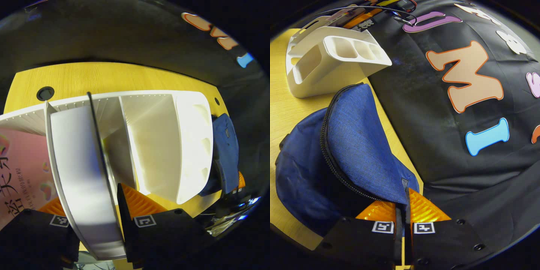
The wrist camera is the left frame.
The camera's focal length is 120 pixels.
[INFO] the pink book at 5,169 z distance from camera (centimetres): 5.6
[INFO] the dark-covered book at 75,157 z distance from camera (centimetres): 6.9
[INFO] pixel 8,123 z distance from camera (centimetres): 7.4
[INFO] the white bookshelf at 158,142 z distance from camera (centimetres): 23.1
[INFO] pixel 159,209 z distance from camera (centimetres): 8.6
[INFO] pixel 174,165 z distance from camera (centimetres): 19.6
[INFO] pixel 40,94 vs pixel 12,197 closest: pixel 12,197
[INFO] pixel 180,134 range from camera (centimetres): 17.5
